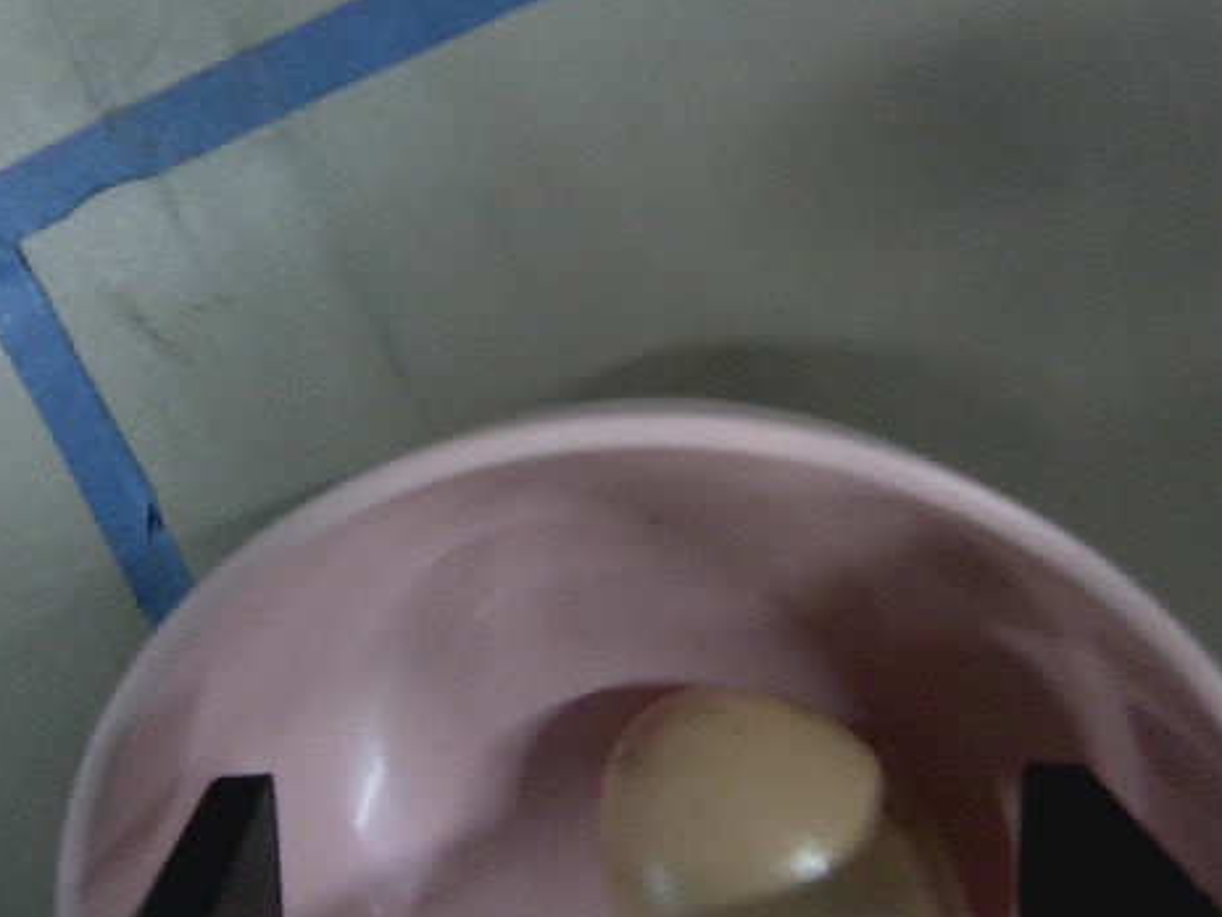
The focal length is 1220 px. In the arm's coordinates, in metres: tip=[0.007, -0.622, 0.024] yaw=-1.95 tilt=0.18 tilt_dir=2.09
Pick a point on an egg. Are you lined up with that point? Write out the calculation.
Egg: at (767, 857)
Going straight down, the gripper lands at: (638, 797)
Gap right in the picture ≈ 0.017 m
Gap up in the picture ≈ -0.002 m
Picture right, in the arm's axes = (cos(yaw), sin(yaw)) = (cos(-1.95), sin(-1.95)) = (-0.370, -0.929)
Picture up, in the arm's axes = (-sin(yaw), cos(yaw)) = (0.929, -0.370)
Move = gap right * picture right + gap up * picture up = 0.017 * (-0.370, -0.929) + (-0.002) * (0.929, -0.370) = (-0.008, -0.015) m
New position = tip + move = (0.007, -0.622) + (-0.008, -0.015) = (-0.001, -0.637) m
Distance to move = sqrt((-0.008)^2 + (-0.015)^2) = 0.017 m
Lined up (within 0.02 m)? 0.017 < 0.02, so yes
